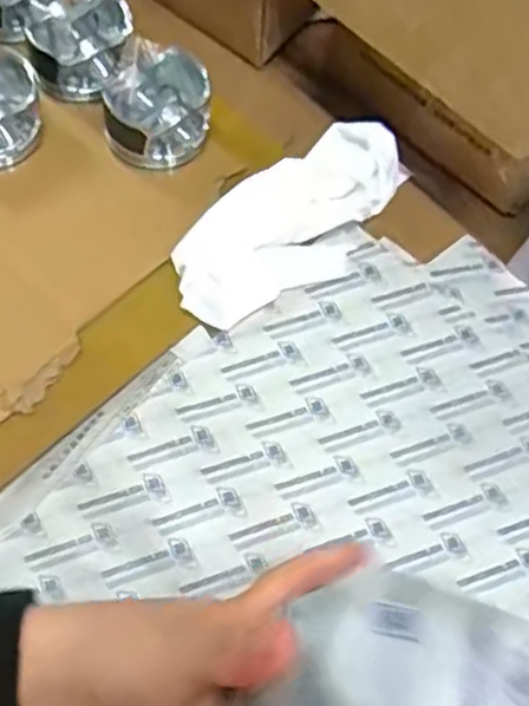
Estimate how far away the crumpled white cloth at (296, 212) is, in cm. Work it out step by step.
Edge pixels: (181, 298), (399, 161)
Actual size: about 18.8 cm
Apparent size = sqrt((399 - 181)^2 + (298 - 161)^2) = 257 px
Focal length: about 760 px
Depth = focal length * actual size / apparent size = 760 * 18.8 / 257 = 55.6 cm
